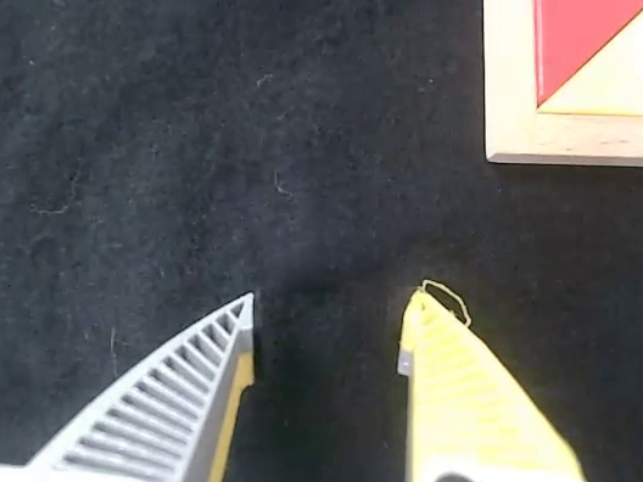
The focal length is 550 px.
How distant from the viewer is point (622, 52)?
0.140 meters

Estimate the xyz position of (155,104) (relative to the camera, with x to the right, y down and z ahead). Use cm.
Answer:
(-4.2, -3.4, 13.6)

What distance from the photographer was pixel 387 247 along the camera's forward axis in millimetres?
136

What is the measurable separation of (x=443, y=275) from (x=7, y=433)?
110mm

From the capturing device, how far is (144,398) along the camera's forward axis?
91mm

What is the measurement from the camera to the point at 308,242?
13.5cm

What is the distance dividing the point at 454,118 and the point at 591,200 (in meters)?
0.038

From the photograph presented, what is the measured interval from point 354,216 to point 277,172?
22mm

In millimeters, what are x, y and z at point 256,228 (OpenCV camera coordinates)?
(-16, -3, 134)

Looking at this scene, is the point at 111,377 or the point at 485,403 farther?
the point at 111,377

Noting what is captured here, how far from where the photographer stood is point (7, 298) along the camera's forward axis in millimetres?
130

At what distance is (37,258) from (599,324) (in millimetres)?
136

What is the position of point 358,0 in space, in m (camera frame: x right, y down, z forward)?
(0.009, -0.061, 0.141)

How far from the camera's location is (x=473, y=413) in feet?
0.298

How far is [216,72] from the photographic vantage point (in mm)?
138

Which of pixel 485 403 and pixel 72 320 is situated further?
pixel 72 320

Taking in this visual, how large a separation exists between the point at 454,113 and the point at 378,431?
7.9cm

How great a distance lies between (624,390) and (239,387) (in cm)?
9.2

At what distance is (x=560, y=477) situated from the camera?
76 millimetres

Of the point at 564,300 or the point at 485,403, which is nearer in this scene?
the point at 485,403

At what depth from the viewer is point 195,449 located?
84 mm
